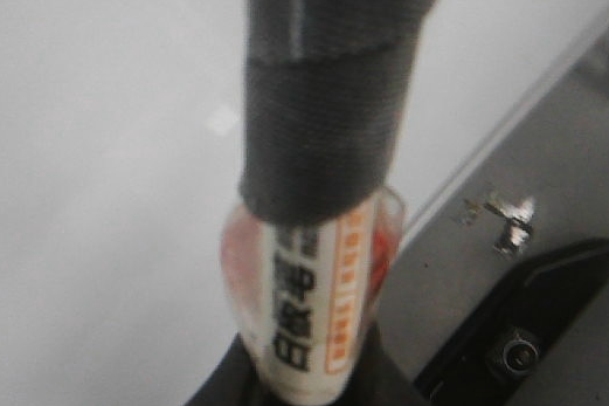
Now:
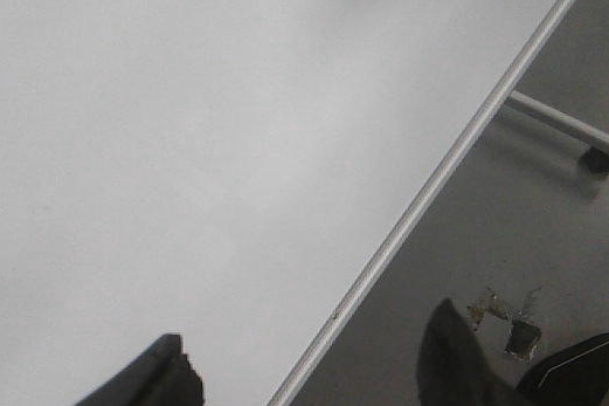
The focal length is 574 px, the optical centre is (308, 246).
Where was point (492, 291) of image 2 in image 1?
[492, 187]
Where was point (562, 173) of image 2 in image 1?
[589, 66]
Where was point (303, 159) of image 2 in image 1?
hidden
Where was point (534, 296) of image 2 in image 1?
[534, 195]
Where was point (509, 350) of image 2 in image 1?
[498, 246]
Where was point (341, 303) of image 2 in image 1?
hidden
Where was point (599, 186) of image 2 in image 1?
out of view
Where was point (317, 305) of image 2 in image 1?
hidden
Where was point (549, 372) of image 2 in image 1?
[537, 274]
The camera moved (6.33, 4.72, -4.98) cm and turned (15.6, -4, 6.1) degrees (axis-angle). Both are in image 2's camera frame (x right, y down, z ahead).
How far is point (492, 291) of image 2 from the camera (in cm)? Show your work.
Same point in image 1: (492, 187)
Lens distortion: small
Without the rotation = (492, 187) rotated by (-15.6, 4, -6.1) degrees = (539, 322)
Shift in x = 539 - 492 = 47 px
Pixels from centre = 539 - 308 = 231 px
Depth = (focal length * move right - pixels from centre * move ahead) / shift = (574 * 6.33 - 231 * (-4.98)) / 47 = (3633.42 - (-1150.38)) / 47 = 4783.8 / 47 = 101.8 cm
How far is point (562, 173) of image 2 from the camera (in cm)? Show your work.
Same point in image 1: (589, 66)
Lens distortion: small
Without the rotation = (589, 66) rotated by (-15.6, 4, -6.1) degrees = (611, 194)
Shift in x = 611 - 562 = 49 px
Pixels from centre = 611 - 308 = 303 px
Depth = (focal length * move right - pixels from centre * move ahead) / shift = (574 * 6.33 - 303 * (-4.98)) / 49 = (3633.42 - (-1508.94)) / 49 = 5142.36 / 49 = 104.9 cm
